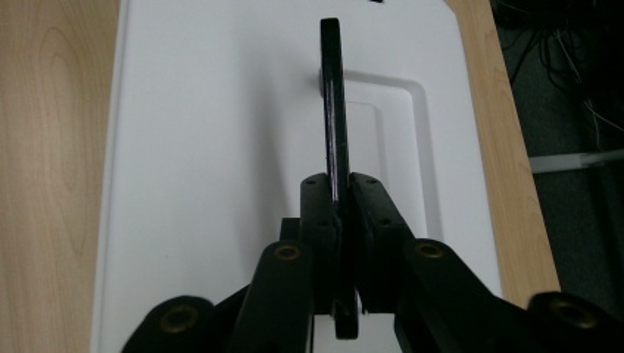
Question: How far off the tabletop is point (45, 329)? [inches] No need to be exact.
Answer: 0 inches

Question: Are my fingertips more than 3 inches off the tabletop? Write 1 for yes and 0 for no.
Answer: 1

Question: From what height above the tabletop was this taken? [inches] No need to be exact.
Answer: 11 inches

